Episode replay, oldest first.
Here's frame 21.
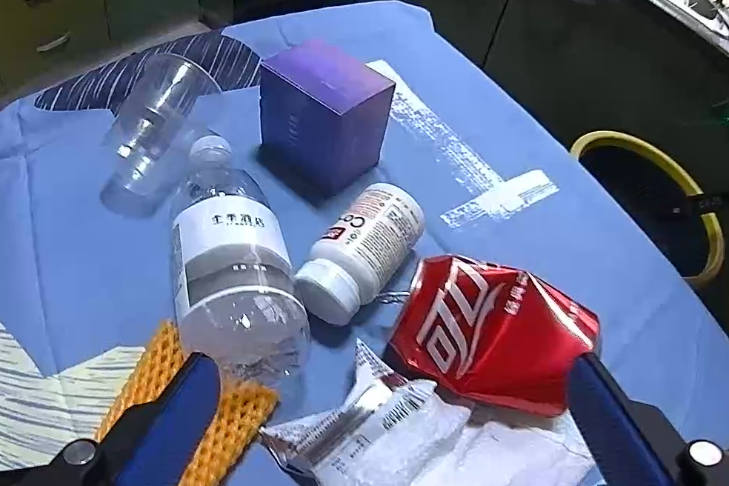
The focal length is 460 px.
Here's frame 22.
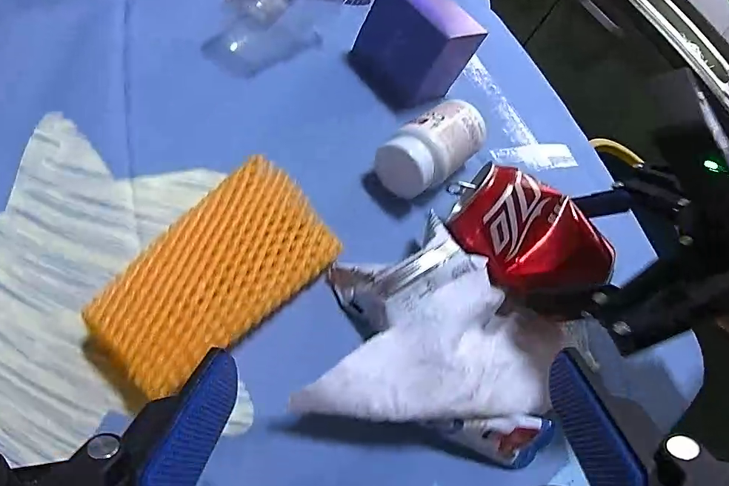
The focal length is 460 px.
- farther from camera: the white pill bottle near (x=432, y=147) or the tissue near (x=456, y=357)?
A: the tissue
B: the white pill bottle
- B
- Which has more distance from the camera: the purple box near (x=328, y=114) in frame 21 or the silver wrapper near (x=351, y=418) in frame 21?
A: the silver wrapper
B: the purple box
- B
